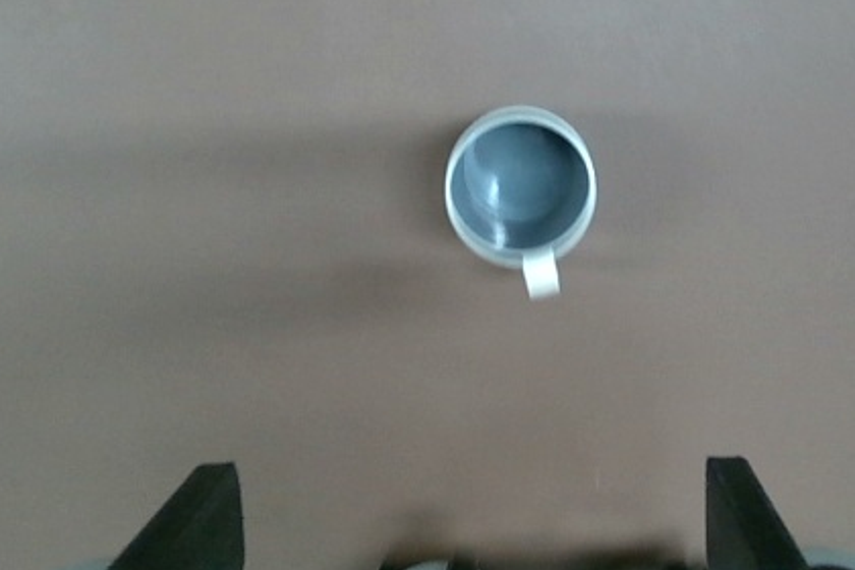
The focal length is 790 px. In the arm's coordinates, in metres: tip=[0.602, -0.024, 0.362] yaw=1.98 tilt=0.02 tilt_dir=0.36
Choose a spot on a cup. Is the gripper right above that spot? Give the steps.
Cup: at (520, 186)
Where the gripper would land: (504, 206)
Offset right in the image ≈ 0.010 m
Offset up in the image ≈ 0.013 m
Image right, in the arm's axes = (cos(yaw), sin(yaw)) = (cos(1.98), sin(1.98)) = (-0.398, 0.917)
Image up, in the arm's axes = (-sin(yaw), cos(yaw)) = (-0.917, -0.398)
Move = offset right × image right + offset up × image up = 0.010 × (-0.398, 0.917) + 0.013 × (-0.917, -0.398) = (-0.016, 0.004) m
Goal = tip + move = (0.602, -0.024) + (-0.016, 0.004) = (0.586, -0.020) m
Length of the move = √((-0.016)² + 0.004²) = 0.016 m
Lined up (within 0.02 m)? 0.016 < 0.02, so yes
